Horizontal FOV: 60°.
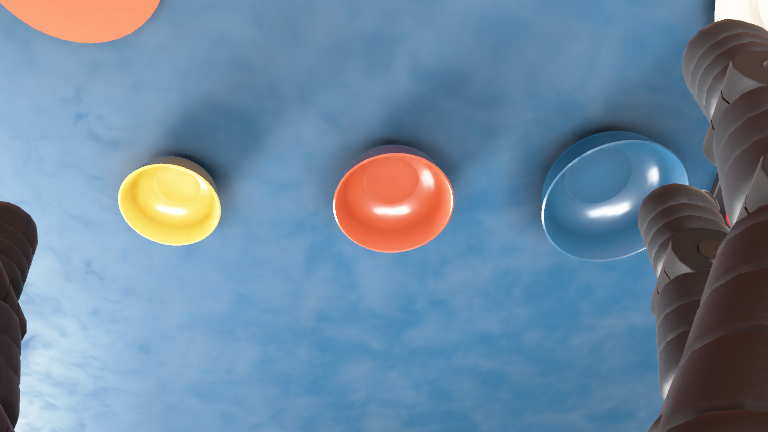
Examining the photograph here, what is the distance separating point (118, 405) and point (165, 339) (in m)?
0.12

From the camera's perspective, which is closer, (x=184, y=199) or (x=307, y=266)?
(x=184, y=199)

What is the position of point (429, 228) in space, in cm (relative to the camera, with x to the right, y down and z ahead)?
(3.9, 1.1, 56.2)

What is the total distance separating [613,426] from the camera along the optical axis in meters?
0.80

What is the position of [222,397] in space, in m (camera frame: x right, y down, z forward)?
(-0.178, 0.200, 0.727)

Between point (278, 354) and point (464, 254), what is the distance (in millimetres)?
226

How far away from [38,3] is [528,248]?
45.0 centimetres

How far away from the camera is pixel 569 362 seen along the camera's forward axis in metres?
0.72

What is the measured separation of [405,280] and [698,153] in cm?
28.6

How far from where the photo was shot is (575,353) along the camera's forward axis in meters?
0.72

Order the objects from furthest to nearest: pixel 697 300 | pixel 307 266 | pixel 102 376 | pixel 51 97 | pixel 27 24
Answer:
pixel 102 376 → pixel 307 266 → pixel 51 97 → pixel 27 24 → pixel 697 300

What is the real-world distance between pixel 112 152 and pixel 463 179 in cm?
29.4

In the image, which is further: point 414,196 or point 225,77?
point 414,196

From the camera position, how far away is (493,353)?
710 millimetres

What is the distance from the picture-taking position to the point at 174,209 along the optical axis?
56.7 centimetres

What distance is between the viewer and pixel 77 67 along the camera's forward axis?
497 millimetres

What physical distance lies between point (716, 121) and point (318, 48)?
1.373ft

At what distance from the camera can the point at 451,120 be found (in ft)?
1.78

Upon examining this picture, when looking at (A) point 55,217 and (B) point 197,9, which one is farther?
(A) point 55,217

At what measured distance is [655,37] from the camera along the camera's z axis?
509 millimetres

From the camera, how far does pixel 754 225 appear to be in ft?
0.24

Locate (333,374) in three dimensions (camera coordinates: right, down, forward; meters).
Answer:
(-0.055, 0.171, 0.715)

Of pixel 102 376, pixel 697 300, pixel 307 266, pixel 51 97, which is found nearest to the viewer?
pixel 697 300
